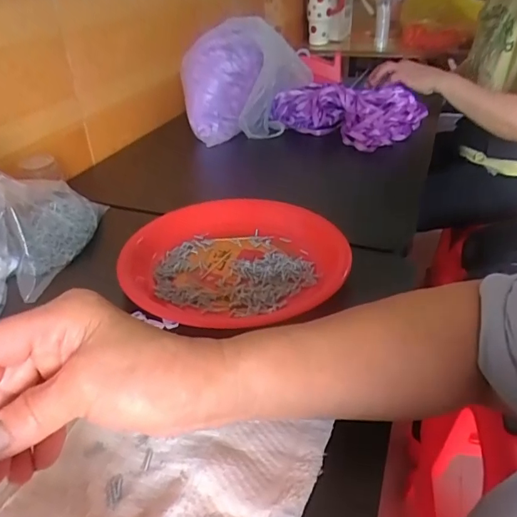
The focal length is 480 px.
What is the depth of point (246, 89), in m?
0.76
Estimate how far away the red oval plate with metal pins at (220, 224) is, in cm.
49.3
